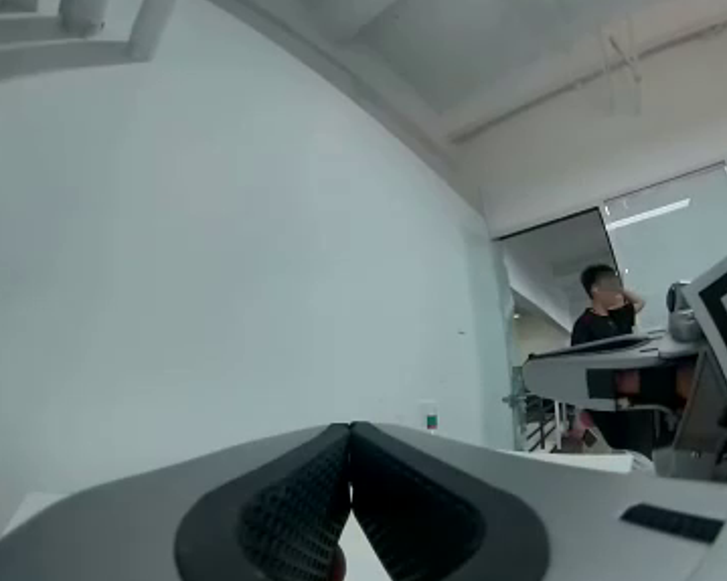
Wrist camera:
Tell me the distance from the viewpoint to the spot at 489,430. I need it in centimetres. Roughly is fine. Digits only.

165

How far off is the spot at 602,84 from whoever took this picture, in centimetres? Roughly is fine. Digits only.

198

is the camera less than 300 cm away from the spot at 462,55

yes

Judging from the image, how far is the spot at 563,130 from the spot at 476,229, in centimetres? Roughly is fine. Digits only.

128

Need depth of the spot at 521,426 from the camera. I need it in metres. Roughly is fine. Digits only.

1.91

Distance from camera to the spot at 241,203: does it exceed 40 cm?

yes

